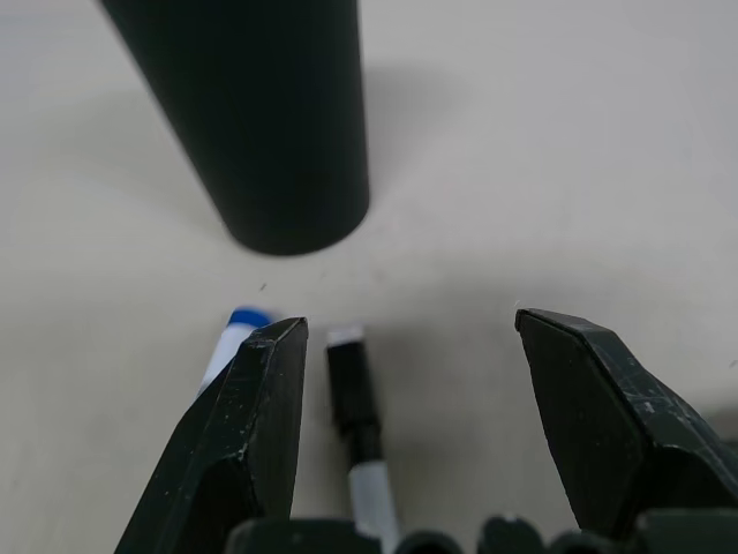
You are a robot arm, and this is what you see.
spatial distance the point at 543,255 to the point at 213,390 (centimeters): 13
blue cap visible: Yes
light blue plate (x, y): Not in the image
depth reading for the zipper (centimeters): Zipper not visible
